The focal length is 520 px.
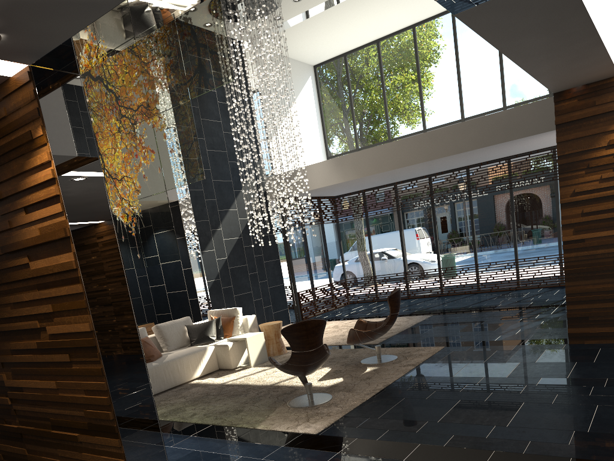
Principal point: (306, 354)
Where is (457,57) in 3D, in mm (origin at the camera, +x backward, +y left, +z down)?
(-10850, -3152, -6237)

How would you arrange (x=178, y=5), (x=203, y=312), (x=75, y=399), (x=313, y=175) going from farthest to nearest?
(x=313, y=175), (x=203, y=312), (x=75, y=399), (x=178, y=5)

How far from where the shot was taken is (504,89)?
10.5 m

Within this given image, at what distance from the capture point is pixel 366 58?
11961 millimetres

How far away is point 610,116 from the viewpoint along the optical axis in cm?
539

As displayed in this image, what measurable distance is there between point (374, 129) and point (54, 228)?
1074 centimetres

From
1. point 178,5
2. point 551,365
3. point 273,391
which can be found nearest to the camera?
point 178,5

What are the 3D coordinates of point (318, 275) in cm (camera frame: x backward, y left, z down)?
(-1275, -27, -195)

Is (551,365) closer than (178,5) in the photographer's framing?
No

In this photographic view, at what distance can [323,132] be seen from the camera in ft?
42.7

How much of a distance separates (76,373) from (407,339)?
5.57 m

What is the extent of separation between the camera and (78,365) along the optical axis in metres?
3.31

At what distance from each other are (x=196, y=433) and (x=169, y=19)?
3553 millimetres

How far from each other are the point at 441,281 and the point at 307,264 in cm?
319

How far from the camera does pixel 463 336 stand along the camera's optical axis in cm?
755

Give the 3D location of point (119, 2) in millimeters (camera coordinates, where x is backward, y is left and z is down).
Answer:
(-2344, 849, -1597)

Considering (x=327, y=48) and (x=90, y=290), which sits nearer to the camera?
(x=90, y=290)

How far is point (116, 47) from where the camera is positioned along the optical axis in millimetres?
2797

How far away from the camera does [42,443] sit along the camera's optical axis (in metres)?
3.85

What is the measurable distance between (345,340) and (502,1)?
5967 millimetres

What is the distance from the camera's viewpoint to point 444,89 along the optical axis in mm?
11173

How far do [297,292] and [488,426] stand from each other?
8.38 m

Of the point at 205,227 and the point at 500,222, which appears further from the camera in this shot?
the point at 500,222
